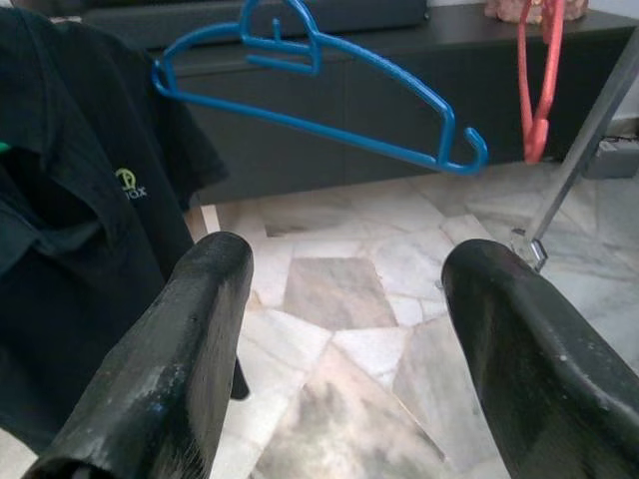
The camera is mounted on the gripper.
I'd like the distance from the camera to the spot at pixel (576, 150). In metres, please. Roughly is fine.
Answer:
0.61
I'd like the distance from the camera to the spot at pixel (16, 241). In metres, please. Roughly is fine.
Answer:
0.28
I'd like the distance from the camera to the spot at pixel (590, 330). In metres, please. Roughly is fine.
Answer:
0.06
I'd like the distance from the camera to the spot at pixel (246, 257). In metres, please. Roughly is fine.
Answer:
0.10
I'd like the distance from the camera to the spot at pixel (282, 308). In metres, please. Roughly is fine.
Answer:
1.05
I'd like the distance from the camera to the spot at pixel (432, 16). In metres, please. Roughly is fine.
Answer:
1.04
